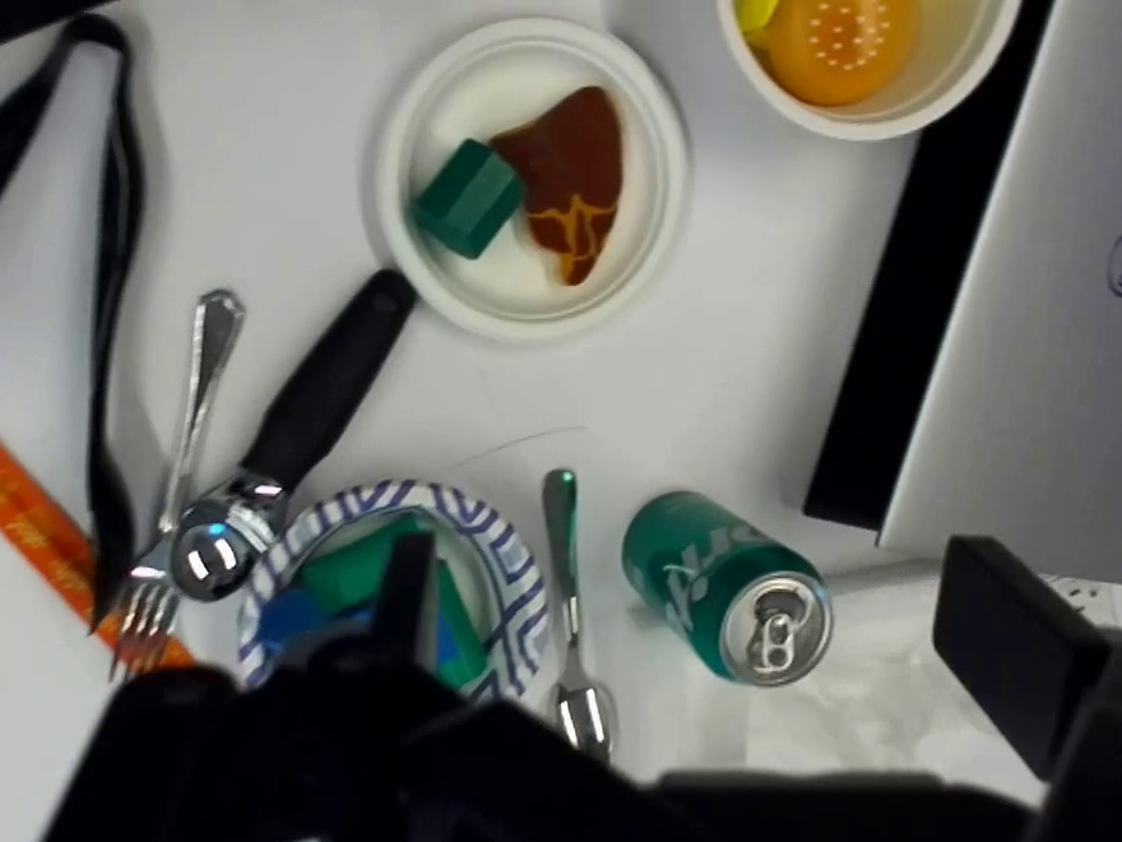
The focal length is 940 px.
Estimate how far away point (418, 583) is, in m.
0.137
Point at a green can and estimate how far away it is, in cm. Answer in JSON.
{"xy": [726, 588], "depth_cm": 40.2}
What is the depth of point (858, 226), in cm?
49.5
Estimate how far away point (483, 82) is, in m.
0.432
